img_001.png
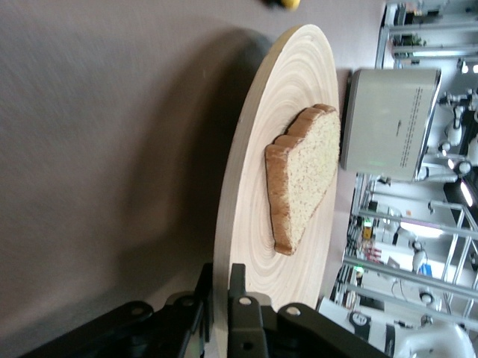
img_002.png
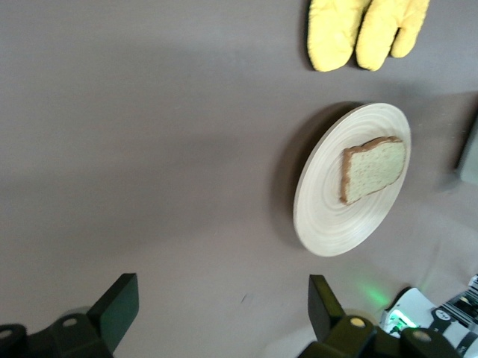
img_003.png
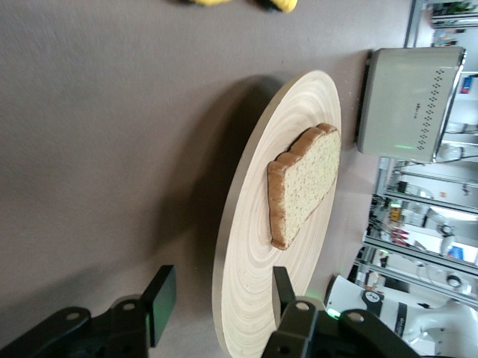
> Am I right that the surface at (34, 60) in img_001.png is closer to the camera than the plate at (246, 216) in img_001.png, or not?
yes
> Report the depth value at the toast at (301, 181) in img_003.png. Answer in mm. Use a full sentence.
The image puts the toast at (301, 181) in img_003.png at a depth of 308 mm.
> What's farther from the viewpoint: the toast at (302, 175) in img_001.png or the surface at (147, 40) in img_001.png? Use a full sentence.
Between the toast at (302, 175) in img_001.png and the surface at (147, 40) in img_001.png, the greater distance from the camera belongs to the toast at (302, 175) in img_001.png.
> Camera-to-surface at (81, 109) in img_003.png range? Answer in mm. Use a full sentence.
The surface at (81, 109) in img_003.png has a depth from the camera of 135 mm.
